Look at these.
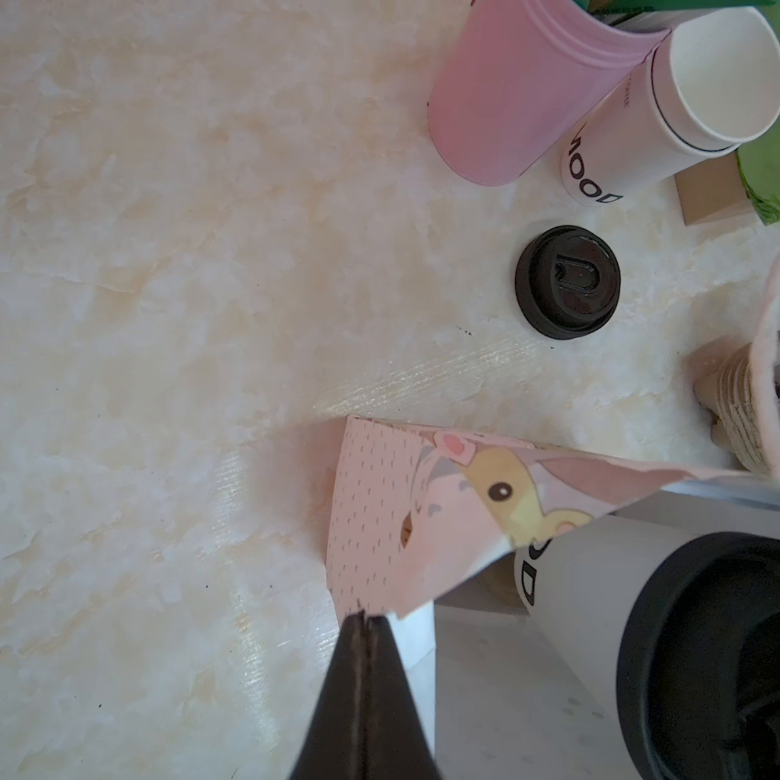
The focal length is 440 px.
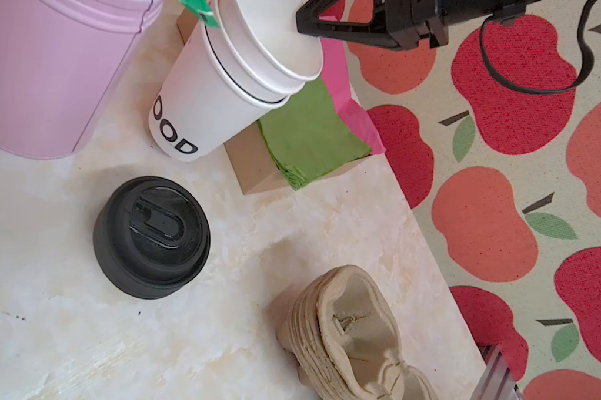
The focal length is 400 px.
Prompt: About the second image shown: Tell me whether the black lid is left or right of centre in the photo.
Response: Left

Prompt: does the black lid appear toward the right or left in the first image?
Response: Right

